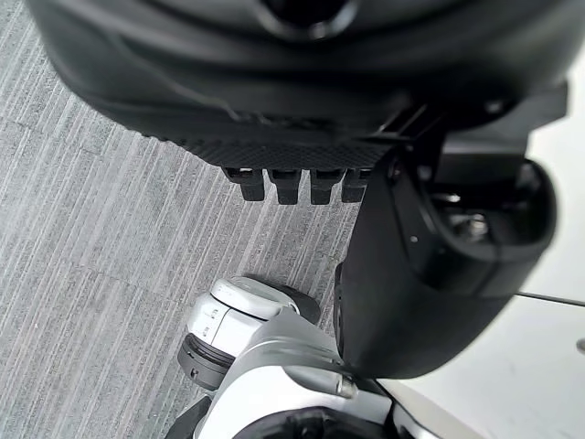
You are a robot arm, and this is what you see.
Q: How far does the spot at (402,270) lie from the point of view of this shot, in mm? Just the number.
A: 56
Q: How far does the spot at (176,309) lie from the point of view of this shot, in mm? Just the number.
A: 590
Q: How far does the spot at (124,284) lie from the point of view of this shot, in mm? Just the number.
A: 584
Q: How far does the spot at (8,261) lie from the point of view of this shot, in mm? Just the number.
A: 575
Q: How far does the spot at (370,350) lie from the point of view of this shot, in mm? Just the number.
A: 74
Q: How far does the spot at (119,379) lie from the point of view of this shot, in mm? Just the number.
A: 585
